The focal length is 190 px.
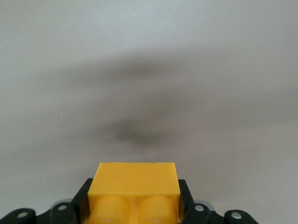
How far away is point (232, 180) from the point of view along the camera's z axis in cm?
32.8

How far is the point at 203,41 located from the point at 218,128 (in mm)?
129

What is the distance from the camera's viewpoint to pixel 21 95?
259 millimetres

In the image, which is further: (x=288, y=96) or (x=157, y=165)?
(x=288, y=96)

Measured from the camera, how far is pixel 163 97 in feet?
0.885

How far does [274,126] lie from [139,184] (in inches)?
10.24

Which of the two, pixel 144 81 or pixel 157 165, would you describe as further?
pixel 144 81

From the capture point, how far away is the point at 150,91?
0.872 ft

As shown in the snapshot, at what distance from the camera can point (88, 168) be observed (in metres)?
0.305

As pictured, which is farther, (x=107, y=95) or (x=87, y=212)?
(x=107, y=95)

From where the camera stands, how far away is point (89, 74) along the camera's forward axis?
25.4cm

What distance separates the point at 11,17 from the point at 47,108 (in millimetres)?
115

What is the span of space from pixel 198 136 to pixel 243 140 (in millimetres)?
74

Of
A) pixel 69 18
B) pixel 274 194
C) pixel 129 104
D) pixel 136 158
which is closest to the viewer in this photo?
pixel 69 18

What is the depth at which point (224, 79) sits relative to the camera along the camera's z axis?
26.4 cm

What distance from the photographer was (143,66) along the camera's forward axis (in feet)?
0.831

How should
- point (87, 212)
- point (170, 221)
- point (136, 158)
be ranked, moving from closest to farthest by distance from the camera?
point (170, 221), point (87, 212), point (136, 158)

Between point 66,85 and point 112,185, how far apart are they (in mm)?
177

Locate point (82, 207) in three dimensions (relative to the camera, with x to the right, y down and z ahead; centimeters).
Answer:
(-4.2, 6.1, 12.2)

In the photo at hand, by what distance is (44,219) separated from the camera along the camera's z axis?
0.107 metres

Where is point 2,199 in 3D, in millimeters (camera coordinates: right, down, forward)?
(-246, 146, 319)

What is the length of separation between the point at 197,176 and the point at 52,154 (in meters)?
0.235

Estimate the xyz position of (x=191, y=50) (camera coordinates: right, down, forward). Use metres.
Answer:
(0.055, -0.079, 0.249)
